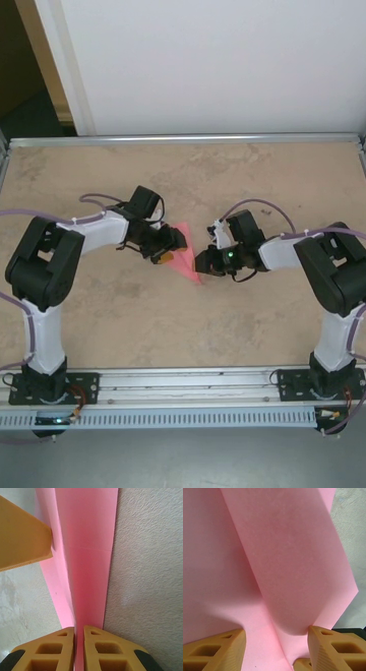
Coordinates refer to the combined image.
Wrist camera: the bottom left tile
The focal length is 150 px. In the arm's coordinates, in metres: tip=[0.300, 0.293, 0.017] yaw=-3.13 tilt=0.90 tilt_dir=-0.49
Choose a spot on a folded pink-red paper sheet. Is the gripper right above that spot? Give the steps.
Folded pink-red paper sheet: pixel (87, 545)
Spot straight below the gripper: (79, 632)
Gap right in the image ≈ 0.005 m
Gap up in the image ≈ 0.053 m
Image right, in the arm's axes = (cos(yaw), sin(yaw)) = (cos(-3.13), sin(-3.13)) = (-1.000, -0.012)
Image up, in the arm's axes = (-sin(yaw), cos(yaw)) = (0.012, -1.000)
Move = gap right × image right + gap up × image up = 0.005 × (-1.000, -0.012) + 0.053 × (0.012, -1.000) = (-0.004, -0.053) m
Target = tip + move = (0.300, 0.293) + (-0.004, -0.053) = (0.296, 0.240) m
Length of the move = √((-0.004)² + (-0.053)²) = 0.053 m
Lined up (within 0.02 m)? 0.053 ≥ 0.02, so no
